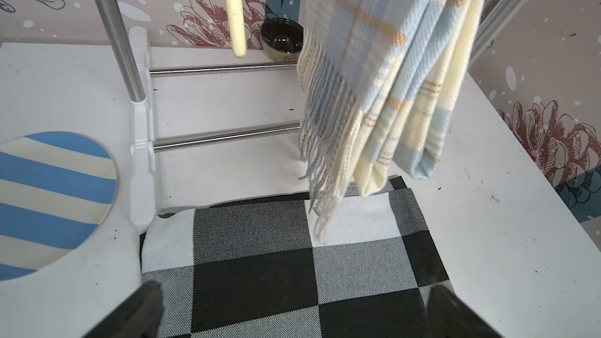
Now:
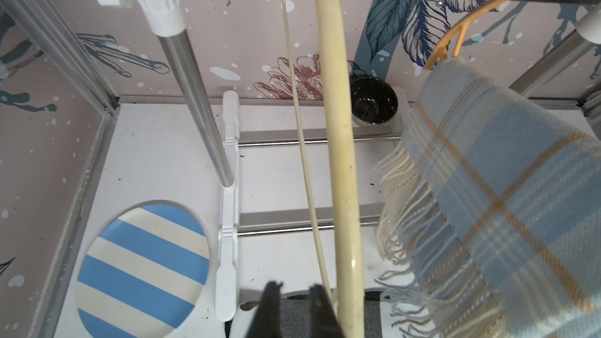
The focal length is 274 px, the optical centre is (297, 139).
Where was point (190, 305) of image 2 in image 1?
[92, 225]
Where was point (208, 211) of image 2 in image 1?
[116, 139]
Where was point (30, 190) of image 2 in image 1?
out of view
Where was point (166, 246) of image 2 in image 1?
[60, 172]
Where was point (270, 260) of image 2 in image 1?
[191, 176]
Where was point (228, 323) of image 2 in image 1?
[142, 236]
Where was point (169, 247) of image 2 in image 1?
[64, 173]
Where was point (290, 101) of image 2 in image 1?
[208, 47]
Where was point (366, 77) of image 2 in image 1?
[278, 19]
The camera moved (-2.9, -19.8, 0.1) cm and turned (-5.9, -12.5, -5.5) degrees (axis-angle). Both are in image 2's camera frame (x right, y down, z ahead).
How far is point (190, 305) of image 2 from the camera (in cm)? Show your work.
Match in image 1: (92, 225)
Lens distortion: small, but non-square pixels can throw off triangulation
Depth ≈ 43.1 cm
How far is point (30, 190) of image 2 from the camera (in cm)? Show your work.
Match in image 1: out of view, so can't triangulate
Depth ≈ 44.2 cm
